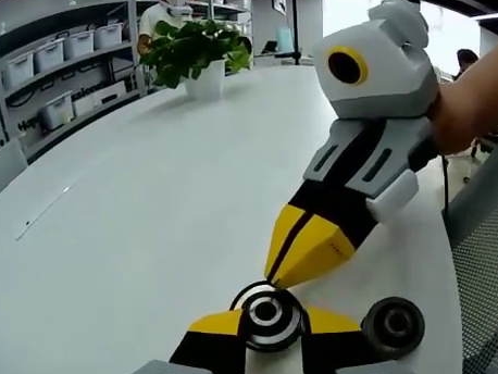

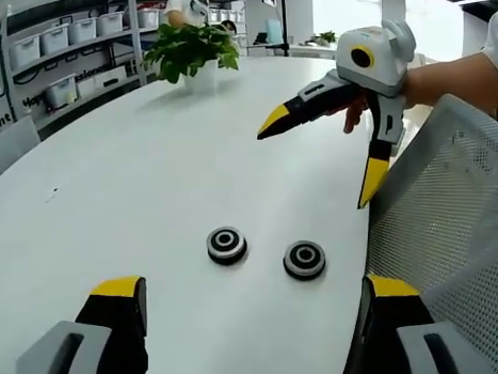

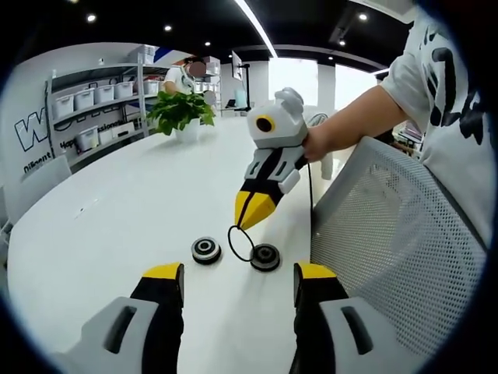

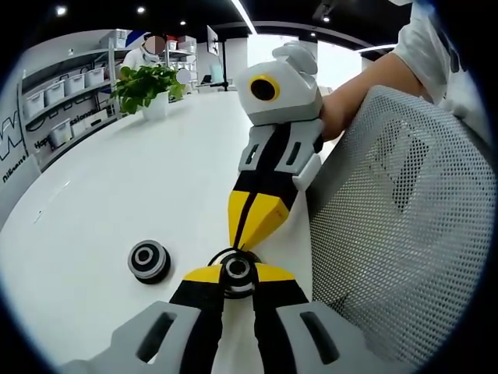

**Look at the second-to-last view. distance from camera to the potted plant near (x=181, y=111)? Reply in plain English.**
Somewhere near 27.8in.

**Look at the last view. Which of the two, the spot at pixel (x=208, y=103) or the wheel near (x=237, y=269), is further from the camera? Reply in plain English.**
The spot at pixel (x=208, y=103), I'd say.

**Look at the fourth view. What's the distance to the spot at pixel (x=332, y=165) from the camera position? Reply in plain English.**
About 8.3in from the camera.

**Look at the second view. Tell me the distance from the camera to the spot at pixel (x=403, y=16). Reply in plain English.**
The spot at pixel (x=403, y=16) sits about 119.7in away.

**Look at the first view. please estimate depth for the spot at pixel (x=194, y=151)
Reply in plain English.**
Approximately 14.6in.

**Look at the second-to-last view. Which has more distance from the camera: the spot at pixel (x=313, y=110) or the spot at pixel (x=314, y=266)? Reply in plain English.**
The spot at pixel (x=313, y=110) sits farther back.

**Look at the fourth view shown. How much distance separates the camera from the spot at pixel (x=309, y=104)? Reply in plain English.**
Depth: 4.9in.

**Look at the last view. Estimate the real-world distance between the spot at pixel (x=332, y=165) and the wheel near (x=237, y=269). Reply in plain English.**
They're about 7.2in apart.

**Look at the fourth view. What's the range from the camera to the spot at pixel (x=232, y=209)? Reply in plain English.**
It's roughly 5.2in from the lens.

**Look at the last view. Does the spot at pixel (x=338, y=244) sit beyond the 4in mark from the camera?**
Yes

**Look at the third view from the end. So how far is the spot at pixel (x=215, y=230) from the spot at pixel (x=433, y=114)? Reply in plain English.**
Estimated: 12.2in.

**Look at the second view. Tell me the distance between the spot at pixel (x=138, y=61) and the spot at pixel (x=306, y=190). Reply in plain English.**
101.1in

